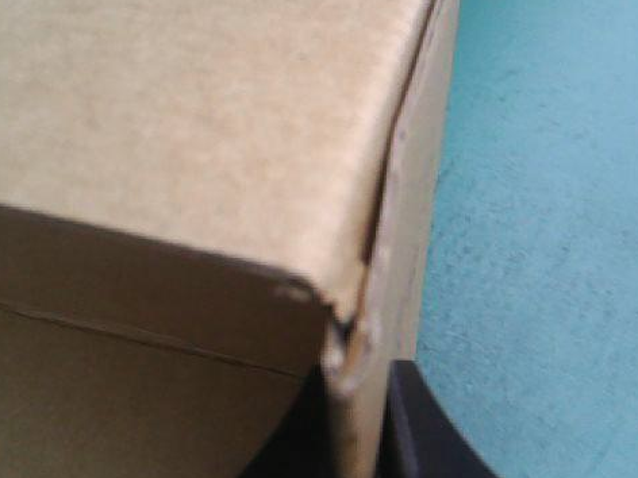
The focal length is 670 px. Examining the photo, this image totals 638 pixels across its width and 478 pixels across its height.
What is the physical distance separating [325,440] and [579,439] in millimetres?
265

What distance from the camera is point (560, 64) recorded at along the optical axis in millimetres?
405

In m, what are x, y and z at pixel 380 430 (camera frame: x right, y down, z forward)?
(0.009, 0.028, 0.097)

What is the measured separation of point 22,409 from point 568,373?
243mm

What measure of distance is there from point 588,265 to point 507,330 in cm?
5.8

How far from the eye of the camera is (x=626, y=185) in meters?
0.367

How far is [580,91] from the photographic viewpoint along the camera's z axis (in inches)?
15.58

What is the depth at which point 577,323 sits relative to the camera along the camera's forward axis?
0.337 metres

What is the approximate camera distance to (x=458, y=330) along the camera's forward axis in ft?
1.120

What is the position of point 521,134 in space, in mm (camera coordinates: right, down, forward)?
(119, -62, 387)

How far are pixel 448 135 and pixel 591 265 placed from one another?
0.109m

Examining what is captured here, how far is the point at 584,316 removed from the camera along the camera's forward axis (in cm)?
33.9

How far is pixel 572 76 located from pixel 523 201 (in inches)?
3.67

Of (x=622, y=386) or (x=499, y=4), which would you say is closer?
(x=622, y=386)

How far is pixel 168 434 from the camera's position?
0.750 feet

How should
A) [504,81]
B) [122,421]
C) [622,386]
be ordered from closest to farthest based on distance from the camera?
[122,421] < [622,386] < [504,81]

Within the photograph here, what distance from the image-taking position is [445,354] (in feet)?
1.105

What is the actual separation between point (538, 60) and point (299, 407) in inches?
14.29

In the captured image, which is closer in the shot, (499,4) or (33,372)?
(33,372)

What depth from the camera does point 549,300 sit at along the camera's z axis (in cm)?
34.4

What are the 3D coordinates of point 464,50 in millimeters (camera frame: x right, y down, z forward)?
(91, -118, 414)

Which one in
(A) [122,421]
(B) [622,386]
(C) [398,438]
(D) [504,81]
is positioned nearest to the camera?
(C) [398,438]

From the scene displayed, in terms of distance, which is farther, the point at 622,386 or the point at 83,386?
the point at 622,386
